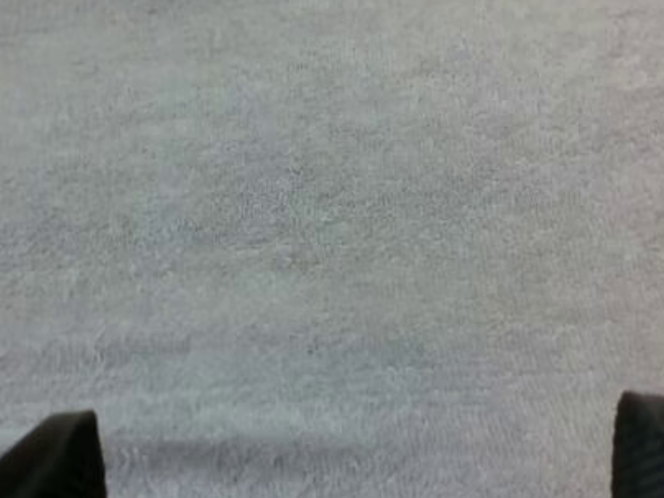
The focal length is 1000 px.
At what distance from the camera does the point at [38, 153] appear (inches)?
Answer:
18.4 inches
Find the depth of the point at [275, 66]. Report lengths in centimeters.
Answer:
48.6 centimeters
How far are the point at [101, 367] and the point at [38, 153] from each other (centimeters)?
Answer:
13.2 centimeters
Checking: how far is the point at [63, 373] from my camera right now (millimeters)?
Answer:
387 millimeters
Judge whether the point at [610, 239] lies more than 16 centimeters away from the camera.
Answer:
yes
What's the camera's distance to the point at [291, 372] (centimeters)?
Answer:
37.3 centimeters
